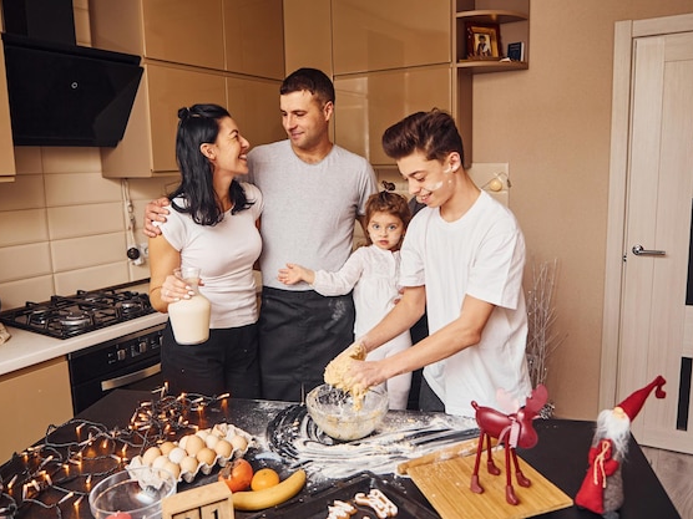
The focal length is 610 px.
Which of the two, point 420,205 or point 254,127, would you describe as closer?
point 420,205

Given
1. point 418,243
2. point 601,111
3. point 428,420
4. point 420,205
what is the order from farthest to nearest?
point 601,111 → point 420,205 → point 418,243 → point 428,420

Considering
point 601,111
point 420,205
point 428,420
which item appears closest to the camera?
point 428,420

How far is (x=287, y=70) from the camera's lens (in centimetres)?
353

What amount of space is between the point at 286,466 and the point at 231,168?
1096 millimetres

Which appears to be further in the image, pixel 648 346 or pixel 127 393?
pixel 648 346

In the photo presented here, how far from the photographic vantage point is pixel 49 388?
2.18 meters

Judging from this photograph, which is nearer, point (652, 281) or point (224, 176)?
point (224, 176)

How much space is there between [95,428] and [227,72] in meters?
2.06

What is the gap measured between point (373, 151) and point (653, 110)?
141 centimetres

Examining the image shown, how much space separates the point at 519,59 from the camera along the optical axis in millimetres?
3222

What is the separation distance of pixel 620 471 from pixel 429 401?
0.89 metres

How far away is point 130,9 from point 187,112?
882 mm

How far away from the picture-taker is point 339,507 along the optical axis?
114 cm

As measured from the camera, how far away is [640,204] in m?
3.11

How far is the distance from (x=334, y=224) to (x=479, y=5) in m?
1.76

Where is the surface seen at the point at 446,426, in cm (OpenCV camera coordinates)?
(24, 40, 146)

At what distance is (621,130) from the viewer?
3.08 metres

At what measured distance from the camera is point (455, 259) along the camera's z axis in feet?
5.65

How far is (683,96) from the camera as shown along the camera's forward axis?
2961 millimetres

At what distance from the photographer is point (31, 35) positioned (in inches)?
93.2

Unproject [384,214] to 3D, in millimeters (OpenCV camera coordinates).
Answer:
(142, -168, 2299)

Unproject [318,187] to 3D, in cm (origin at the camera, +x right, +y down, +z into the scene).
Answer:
(-11, -28, 236)
